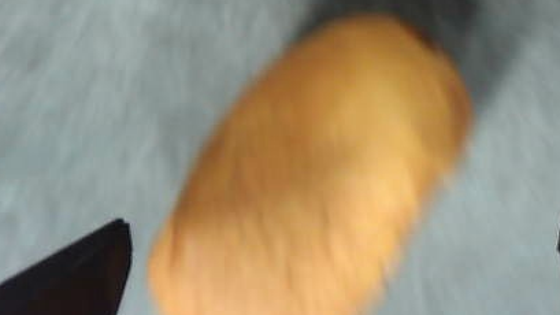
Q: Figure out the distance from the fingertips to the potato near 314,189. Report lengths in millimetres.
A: roughly 12 mm
